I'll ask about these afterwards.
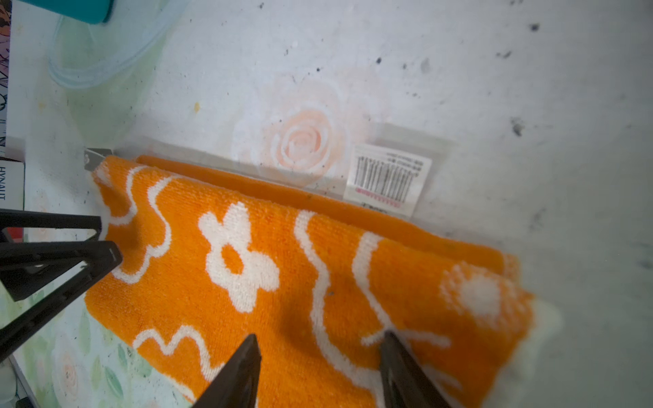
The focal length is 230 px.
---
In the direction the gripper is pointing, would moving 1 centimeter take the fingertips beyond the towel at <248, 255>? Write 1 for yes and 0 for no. 0
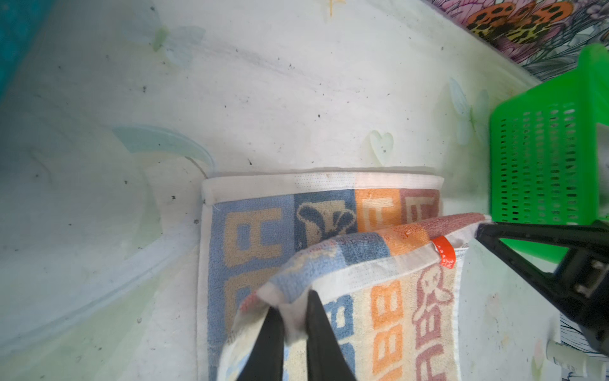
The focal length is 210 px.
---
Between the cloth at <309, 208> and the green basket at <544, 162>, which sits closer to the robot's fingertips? the cloth
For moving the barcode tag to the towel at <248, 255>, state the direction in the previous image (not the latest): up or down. down
